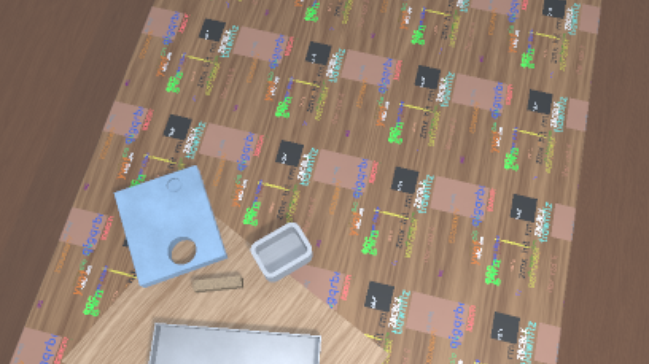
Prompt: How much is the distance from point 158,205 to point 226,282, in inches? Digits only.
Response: 5.7

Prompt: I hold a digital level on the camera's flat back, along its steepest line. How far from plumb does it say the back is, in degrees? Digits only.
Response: 71

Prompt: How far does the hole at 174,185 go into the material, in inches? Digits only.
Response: 0.2

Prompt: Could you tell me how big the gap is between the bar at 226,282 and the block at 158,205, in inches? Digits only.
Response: 0.7

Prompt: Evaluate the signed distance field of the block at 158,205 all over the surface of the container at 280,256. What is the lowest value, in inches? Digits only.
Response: 1.4

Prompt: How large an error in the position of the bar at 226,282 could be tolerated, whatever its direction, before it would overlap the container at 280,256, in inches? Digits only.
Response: 1.0

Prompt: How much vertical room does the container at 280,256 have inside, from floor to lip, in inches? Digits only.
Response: 1.3

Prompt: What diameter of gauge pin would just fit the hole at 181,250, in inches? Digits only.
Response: 1.5

